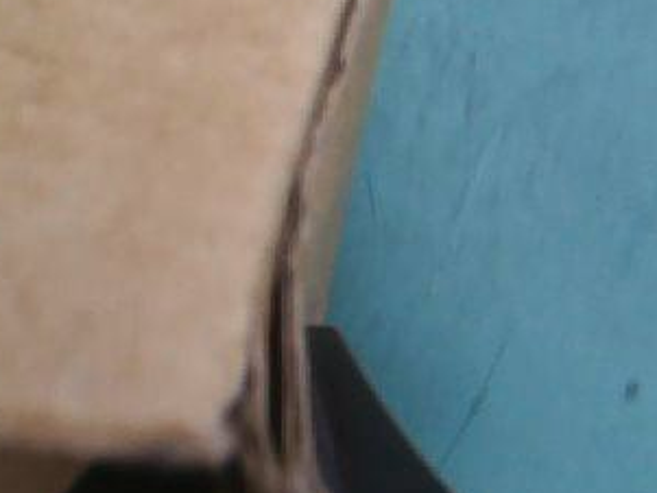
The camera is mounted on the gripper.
Question: Estimate depth: the point at [487, 129].
[a] 99 centimeters
[b] 64 centimeters
[c] 41 centimeters
[d] 26 centimeters
Answer: [d] 26 centimeters

Question: For this image, determine the depth of the point at [592, 345].
[a] 7 centimeters
[b] 13 centimeters
[c] 26 centimeters
[d] 3 centimeters
Answer: [c] 26 centimeters

Question: How far does the camera sit from the point at [538, 487]?
[a] 26 centimeters
[b] 46 centimeters
Answer: [a] 26 centimeters

Question: distance camera the point at [644, 22]
[a] 27 centimeters
[b] 46 centimeters
Answer: [a] 27 centimeters

